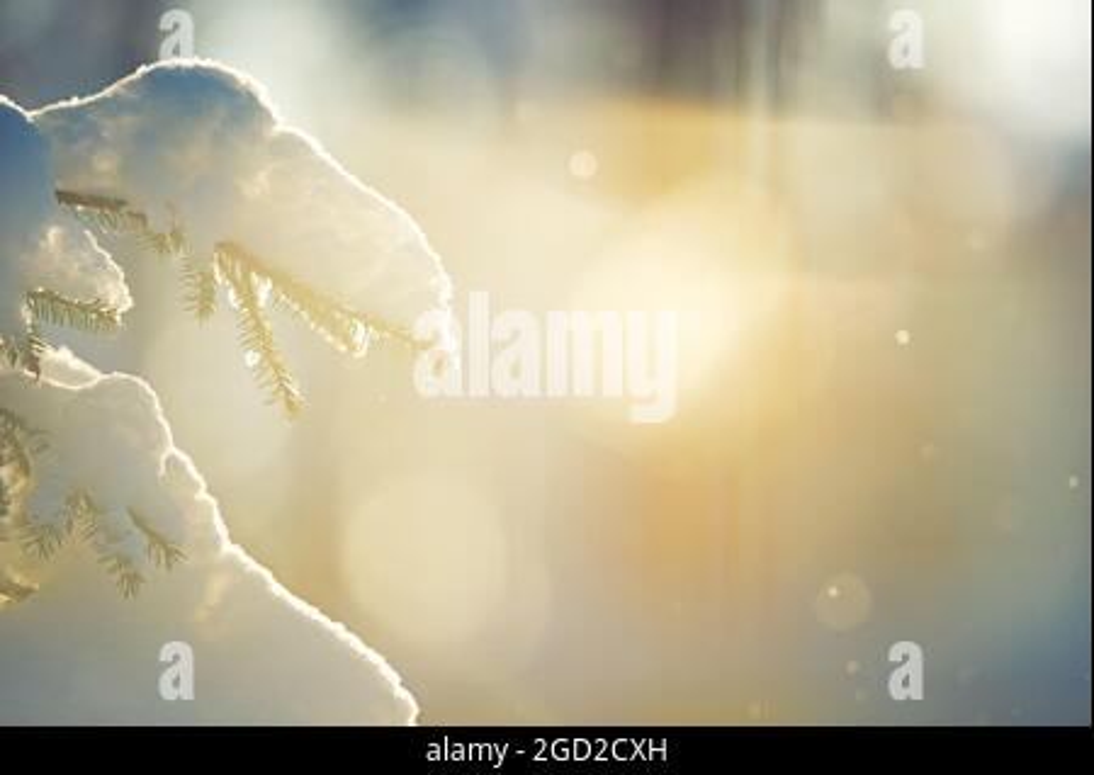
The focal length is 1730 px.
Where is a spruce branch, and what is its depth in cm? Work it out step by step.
Pixel: (261, 341)
Edges: (229, 266), (290, 416)
Apparent size = sqrt((290 - 229)^2 + (416 - 266)^2) = 162 px
Real size ≈ 7.0 cm
Distance = focal length * real size / apparent size = 1730 * 7.0 / 162 = 74.8 cm
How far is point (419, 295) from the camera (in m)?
0.769
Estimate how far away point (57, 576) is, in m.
0.842
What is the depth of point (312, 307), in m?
0.762
